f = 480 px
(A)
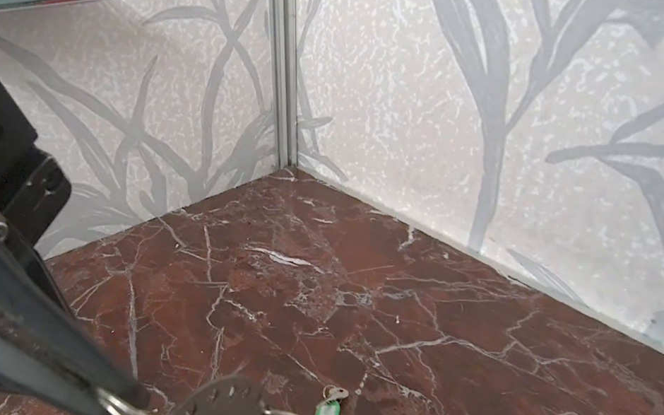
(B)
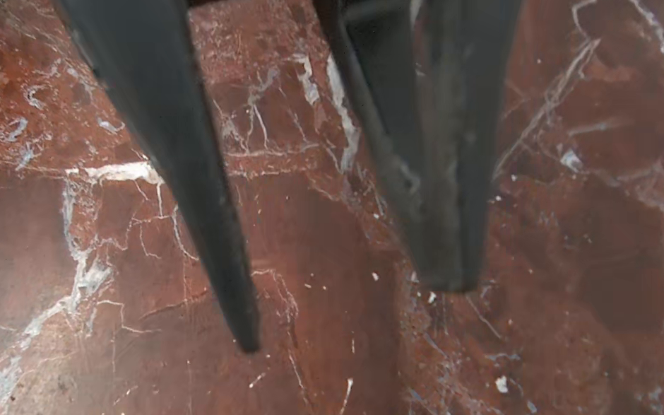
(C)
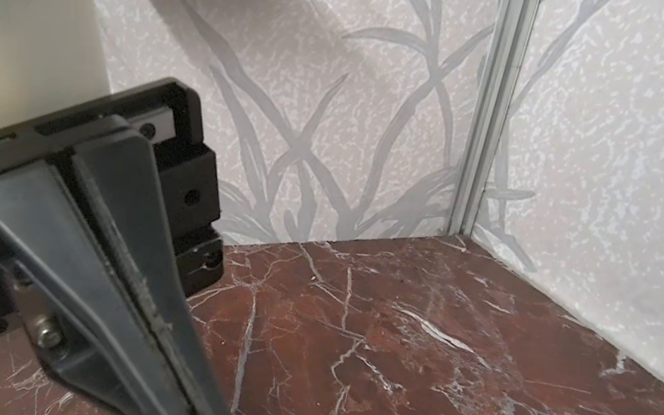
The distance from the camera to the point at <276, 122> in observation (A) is 92.3 cm.
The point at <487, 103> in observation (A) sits 64.9 cm from the camera.
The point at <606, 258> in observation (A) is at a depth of 60.2 cm.
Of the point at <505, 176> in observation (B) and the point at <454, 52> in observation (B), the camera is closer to the point at <454, 52> in observation (B).
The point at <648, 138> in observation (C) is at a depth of 63.9 cm.
